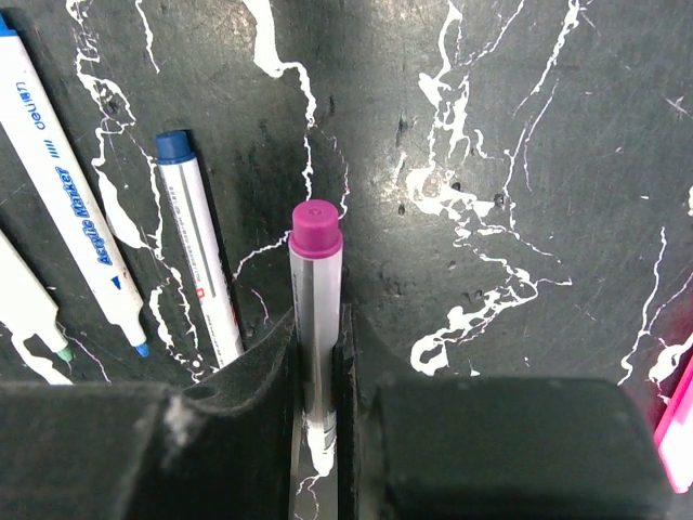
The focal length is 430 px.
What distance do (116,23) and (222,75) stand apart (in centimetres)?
2.9

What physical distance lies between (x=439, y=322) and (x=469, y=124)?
0.074 meters

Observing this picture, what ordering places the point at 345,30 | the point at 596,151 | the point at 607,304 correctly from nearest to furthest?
the point at 345,30 < the point at 596,151 < the point at 607,304

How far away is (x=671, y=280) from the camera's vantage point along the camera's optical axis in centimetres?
16.2

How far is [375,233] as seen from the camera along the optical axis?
14.5 centimetres

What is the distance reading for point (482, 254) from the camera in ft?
0.498

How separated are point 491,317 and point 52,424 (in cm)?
15.6

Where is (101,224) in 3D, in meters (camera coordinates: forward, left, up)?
(0.133, 0.077, 0.012)

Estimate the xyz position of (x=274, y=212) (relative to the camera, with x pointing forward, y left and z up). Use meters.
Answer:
(0.140, 0.024, 0.017)

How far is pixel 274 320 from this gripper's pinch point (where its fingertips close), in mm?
22

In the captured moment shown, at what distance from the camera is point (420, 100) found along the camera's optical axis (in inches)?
4.93

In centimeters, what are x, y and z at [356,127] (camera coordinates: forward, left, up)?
(12.8, -0.3, 4.1)

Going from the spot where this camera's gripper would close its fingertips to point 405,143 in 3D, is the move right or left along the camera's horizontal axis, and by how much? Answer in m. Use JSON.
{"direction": "right", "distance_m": 0.026}

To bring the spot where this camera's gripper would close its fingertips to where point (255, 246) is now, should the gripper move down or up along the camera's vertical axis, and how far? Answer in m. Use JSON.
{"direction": "up", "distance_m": 0.023}

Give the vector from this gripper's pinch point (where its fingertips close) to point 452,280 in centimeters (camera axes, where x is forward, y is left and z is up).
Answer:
(0.7, -4.6, 1.1)

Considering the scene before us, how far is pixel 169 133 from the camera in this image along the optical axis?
0.121m

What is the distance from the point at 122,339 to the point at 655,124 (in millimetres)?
198

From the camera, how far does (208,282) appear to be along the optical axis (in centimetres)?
14.1

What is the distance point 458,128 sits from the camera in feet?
0.426

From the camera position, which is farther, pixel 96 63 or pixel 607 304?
pixel 607 304

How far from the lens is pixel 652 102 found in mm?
129

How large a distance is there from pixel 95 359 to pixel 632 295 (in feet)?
0.691

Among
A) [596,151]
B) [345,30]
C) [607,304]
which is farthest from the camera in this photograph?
[607,304]

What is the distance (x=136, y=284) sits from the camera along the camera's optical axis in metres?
0.150

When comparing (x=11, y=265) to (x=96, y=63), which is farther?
(x=11, y=265)

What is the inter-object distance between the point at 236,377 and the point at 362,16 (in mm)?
98

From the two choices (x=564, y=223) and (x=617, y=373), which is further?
(x=617, y=373)
